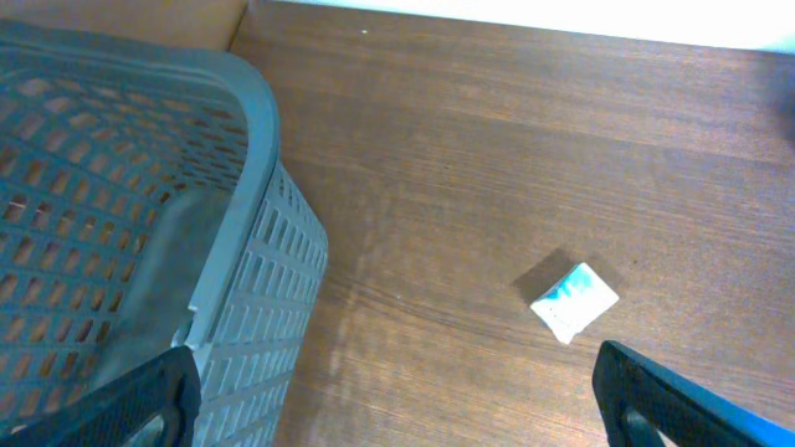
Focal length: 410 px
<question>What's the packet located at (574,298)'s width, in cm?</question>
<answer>5 cm.</answer>
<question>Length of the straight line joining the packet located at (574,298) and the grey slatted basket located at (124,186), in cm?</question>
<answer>52 cm.</answer>
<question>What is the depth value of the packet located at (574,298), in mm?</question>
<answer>421 mm.</answer>
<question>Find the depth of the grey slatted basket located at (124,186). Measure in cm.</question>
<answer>46 cm.</answer>
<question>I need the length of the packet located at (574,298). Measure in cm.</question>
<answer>8 cm.</answer>
